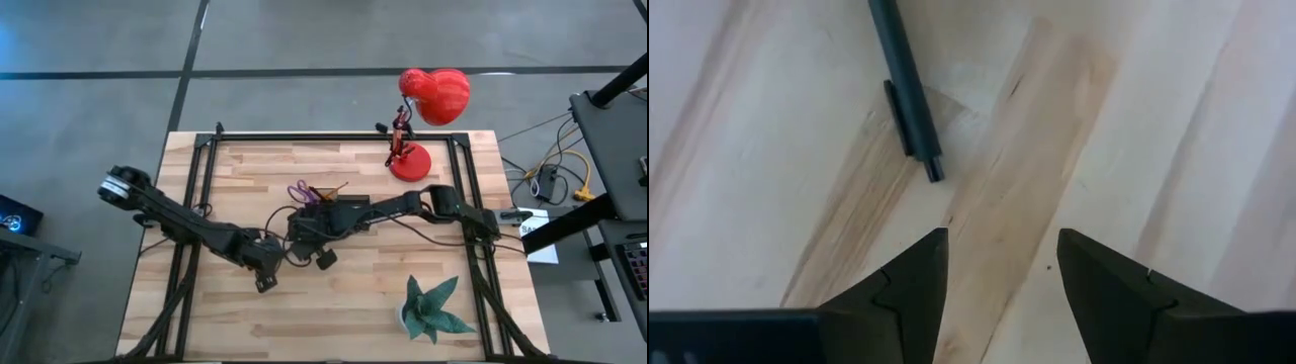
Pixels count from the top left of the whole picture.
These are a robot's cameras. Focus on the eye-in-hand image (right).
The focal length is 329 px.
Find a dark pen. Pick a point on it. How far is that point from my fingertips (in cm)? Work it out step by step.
Where the fingertips would meet: pixel (1005, 243), depth ≈ 11.0 cm
Dark pen: pixel (903, 85), depth ≈ 12.2 cm
Ahead = object depth - fingertip depth = 12.2 - 11.0 = 1.2 cm
Right of the fingertips ≈ -3.7 cm
Down from the fingertips ≈ -5.6 cm
Total distance = √(ahead² + right² + down²) = √(1.2² + (-3.7)² + (-5.6)²) = 6.8 cm
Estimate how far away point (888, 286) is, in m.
0.066
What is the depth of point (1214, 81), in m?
0.154
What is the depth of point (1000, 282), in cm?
13.9
